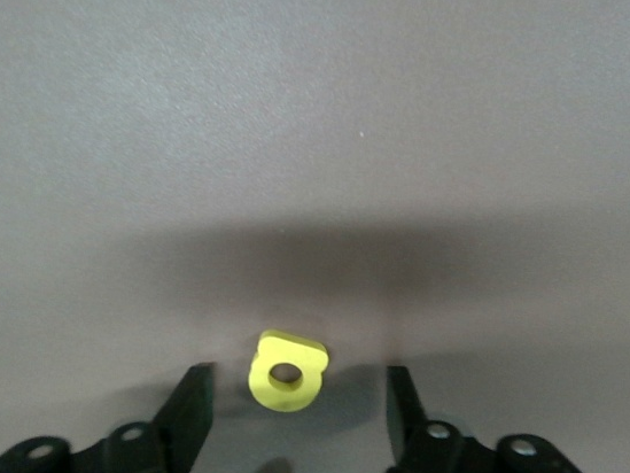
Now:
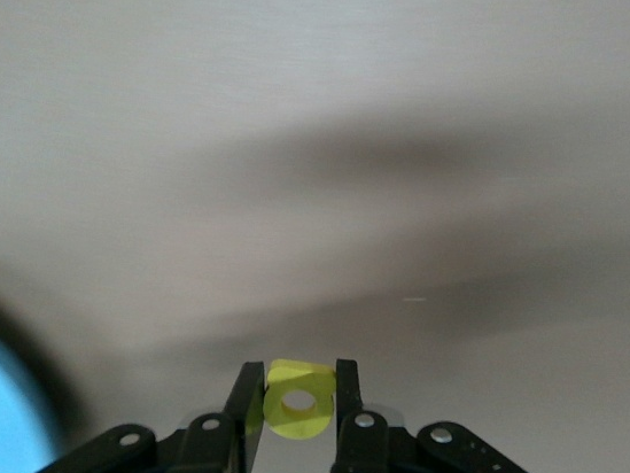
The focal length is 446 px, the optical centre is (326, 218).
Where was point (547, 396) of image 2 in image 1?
[81, 329]
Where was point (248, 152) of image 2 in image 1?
out of view
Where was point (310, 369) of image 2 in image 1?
moved
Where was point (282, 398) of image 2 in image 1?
moved
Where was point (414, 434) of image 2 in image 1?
on the gripper
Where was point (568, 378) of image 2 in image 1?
[107, 301]
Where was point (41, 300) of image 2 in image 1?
out of view
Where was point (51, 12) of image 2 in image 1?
out of view
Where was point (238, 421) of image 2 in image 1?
on the gripper
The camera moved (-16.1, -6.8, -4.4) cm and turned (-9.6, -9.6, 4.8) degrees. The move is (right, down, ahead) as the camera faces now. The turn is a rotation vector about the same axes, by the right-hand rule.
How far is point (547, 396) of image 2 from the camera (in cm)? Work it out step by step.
In image 1: (81, 329)
Lens distortion: small
Corrected for the turn = (81, 329) rotated by (9.6, 9.6, -4.8) degrees = (182, 262)
Shift in x = 182 − 547 = -365 px
Pixels from centre = 182 − 326 = -144 px
Depth = (focal length × move right − pixels from centre × move ahead) / shift = (446 × (-16.1) − (-144) × (-4.4)) / (-365) = (-7180.6 − 633.6) / (-365) = -7814.2 / (-365) = 21.4 cm
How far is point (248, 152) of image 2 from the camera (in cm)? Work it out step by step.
In image 1: out of view, so can't triangulate
Depth by eye ≈ 18.9 cm
